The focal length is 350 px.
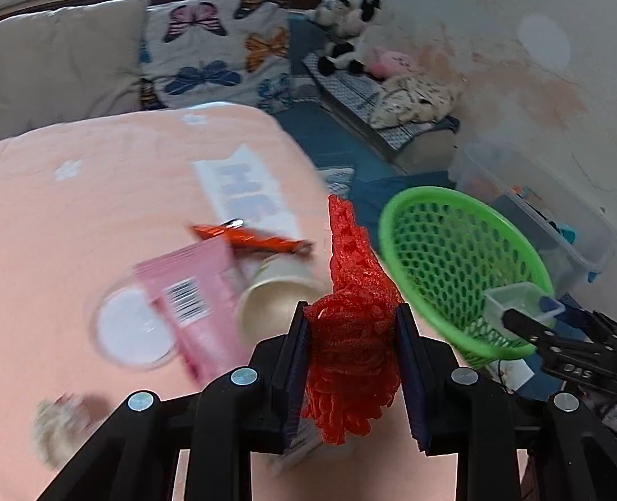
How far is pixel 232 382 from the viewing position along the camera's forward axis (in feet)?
0.262

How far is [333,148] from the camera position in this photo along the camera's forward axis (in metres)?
1.111

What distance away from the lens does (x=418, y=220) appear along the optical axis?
49.2 centimetres

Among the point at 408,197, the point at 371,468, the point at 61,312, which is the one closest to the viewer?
the point at 371,468

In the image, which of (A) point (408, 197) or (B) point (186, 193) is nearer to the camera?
(B) point (186, 193)

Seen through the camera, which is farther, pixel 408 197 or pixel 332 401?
pixel 408 197

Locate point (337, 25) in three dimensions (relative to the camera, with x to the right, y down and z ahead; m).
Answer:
(0.095, -0.901, 1.174)

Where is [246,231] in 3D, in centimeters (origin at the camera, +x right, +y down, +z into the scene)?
(-5.1, -1.5, 28.0)

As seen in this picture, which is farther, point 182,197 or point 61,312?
point 182,197

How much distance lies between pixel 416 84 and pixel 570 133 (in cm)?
53.8

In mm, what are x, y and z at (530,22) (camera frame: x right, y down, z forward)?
(633, -668, 688)

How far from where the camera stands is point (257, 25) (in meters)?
1.009

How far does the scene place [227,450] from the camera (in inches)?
2.31

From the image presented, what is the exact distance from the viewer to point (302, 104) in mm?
1324

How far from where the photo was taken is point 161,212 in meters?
0.355

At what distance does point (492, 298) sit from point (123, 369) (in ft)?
1.044

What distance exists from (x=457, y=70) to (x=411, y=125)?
0.297m

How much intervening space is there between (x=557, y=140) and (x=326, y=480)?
3.299 feet

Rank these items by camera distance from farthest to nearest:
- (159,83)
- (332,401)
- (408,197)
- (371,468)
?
(159,83) > (408,197) > (371,468) > (332,401)

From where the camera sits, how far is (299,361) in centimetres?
9.8

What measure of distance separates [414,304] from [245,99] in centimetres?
104.0

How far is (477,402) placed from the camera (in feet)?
0.220

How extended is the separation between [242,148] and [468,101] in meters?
0.887
